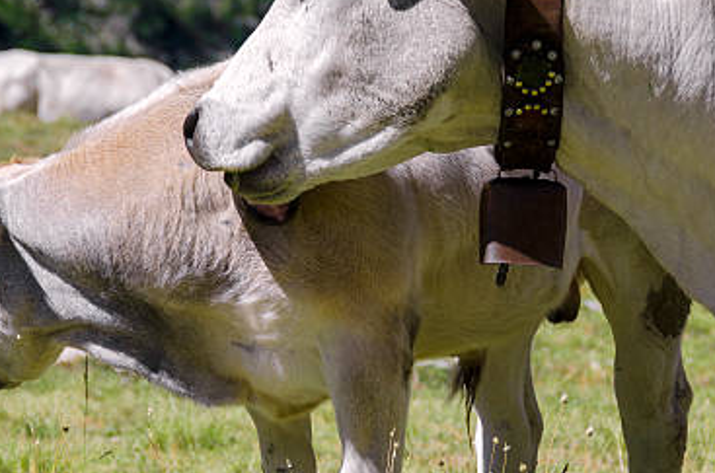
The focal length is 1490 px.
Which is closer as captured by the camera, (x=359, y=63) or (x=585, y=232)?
(x=359, y=63)

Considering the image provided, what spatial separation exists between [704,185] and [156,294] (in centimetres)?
205

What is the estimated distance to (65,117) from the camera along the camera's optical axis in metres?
26.9

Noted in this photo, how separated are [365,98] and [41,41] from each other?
1244 inches

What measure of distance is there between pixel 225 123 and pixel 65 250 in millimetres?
1618

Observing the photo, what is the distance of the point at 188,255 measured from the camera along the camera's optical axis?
481 cm

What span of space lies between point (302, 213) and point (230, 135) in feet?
3.60

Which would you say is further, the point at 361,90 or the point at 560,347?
the point at 560,347

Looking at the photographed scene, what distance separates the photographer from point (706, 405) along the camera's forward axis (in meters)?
9.54

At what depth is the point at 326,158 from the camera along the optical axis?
11.8ft

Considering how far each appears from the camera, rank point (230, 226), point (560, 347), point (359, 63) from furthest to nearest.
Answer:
point (560, 347)
point (230, 226)
point (359, 63)

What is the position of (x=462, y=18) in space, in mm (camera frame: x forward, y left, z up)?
(3417, -240, 498)

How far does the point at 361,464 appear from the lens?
4.71 m

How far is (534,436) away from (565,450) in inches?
76.1

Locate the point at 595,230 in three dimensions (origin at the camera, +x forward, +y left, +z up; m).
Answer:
(5.65, -0.89, 0.02)

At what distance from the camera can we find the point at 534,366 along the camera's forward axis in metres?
11.0

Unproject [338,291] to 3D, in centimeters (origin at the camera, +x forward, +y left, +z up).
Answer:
(467, 6, -17)

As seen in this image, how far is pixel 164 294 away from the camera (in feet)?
16.1

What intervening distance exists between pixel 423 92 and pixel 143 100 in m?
2.14

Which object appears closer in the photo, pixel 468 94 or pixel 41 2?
pixel 468 94

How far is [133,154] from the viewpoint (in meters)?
5.07

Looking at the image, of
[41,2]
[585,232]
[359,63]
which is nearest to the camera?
[359,63]

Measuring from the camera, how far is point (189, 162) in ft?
16.1
